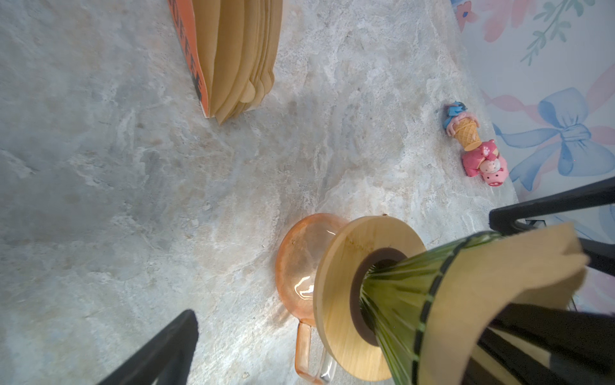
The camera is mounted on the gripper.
How far is pixel <350, 349> from me, looking through this camera, in millimetres? Tell me briefly.
About 132 mm from the camera.
How far is pixel <75, 324> from me, looking through this camera, in millimetres? Tell me briefly.
About 159 mm from the camera.
How far is pixel <382, 196> from me, looking through this camera, in millimetres? Tell me briefly.
About 282 mm from the camera.
